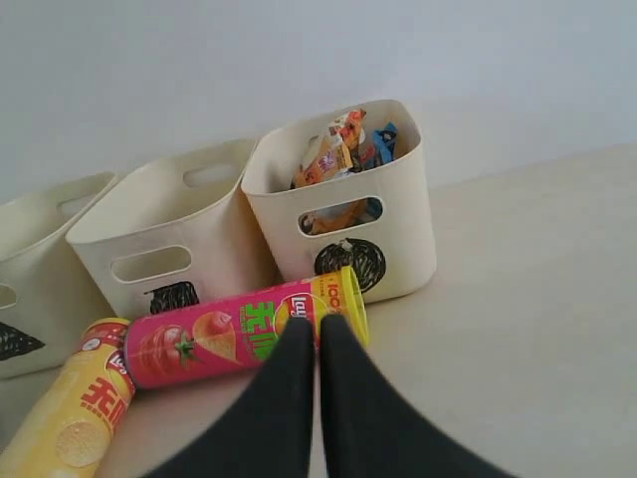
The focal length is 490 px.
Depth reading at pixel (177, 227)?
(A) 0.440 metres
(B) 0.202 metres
A
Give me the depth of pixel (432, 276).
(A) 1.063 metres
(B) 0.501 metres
B
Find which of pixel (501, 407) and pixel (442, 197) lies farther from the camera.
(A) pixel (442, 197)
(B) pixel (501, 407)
A
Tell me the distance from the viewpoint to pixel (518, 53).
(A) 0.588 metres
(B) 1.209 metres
A
